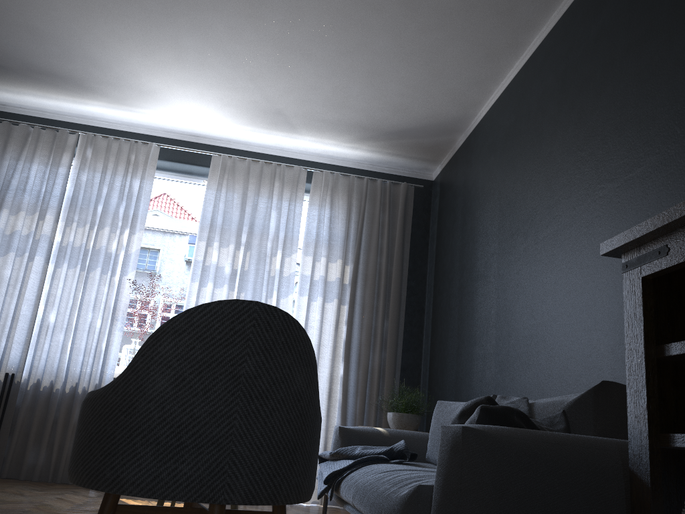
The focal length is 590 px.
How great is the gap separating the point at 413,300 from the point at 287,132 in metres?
1.85

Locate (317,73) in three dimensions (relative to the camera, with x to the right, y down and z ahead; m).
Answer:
(-0.18, -1.38, 4.26)

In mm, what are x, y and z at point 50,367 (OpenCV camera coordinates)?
(-2214, 762, 4497)

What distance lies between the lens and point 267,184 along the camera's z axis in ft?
17.0

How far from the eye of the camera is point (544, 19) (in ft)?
11.5

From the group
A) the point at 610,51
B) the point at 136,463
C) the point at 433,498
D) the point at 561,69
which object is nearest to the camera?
the point at 136,463

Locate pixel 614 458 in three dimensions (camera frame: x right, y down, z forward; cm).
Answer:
(77, 55, 169)

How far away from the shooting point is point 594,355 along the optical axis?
260 centimetres

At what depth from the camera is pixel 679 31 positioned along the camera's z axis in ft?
7.63

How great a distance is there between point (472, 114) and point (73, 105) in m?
3.33

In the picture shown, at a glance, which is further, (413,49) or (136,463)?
(413,49)

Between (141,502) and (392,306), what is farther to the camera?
(392,306)

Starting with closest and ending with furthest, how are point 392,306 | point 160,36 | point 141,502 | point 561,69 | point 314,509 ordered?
1. point 561,69
2. point 141,502
3. point 160,36
4. point 314,509
5. point 392,306

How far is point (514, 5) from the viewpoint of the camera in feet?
11.2

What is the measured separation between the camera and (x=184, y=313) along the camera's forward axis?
137 centimetres

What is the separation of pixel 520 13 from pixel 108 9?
8.43 feet

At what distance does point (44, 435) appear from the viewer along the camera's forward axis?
4.36 metres

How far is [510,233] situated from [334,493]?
1863 mm

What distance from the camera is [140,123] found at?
17.2 feet

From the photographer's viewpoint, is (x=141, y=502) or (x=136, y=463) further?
(x=141, y=502)

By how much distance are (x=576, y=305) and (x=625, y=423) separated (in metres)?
0.90

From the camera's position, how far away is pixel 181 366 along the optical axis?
1.35 metres

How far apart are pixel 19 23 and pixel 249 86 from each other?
5.21 ft
